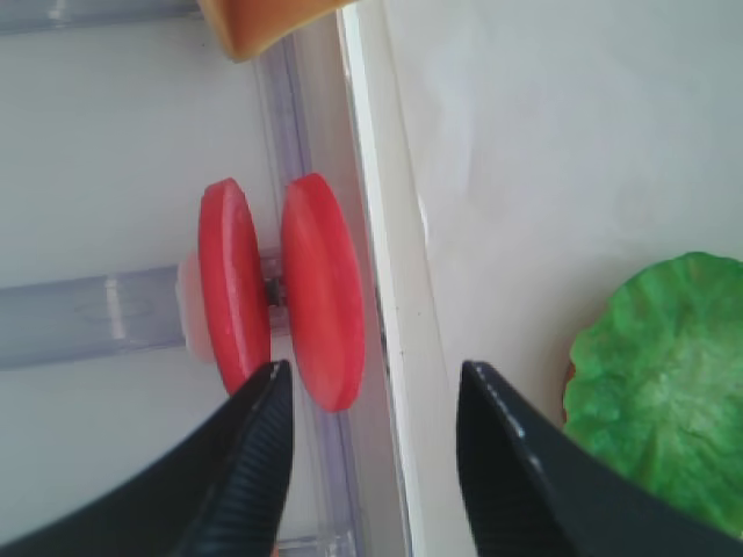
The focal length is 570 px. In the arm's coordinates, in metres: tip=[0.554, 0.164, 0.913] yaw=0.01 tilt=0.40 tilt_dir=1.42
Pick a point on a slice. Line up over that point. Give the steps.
Slice: pixel (318, 255)
Going straight down, the gripper lands at: (363, 349)
Gap right in the image ≈ -0.013 m
Gap up in the image ≈ 0.028 m
Image right, in the arm's axes = (cos(yaw), sin(yaw)) = (cos(0.01), sin(0.01)) = (1.000, 0.010)
Image up, in the arm's axes = (-sin(yaw), cos(yaw)) = (-0.010, 1.000)
Move = gap right × image right + gap up × image up = -0.013 × (1.000, 0.010) + 0.028 × (-0.010, 1.000) = (-0.013, 0.028) m
Target = tip + move = (0.554, 0.164) + (-0.013, 0.028) = (0.541, 0.192) m
Length of the move = √((-0.013)² + 0.028²) = 0.031 m
Lined up before moving (within 0.02 m)? 0.031 ≥ 0.02, so no
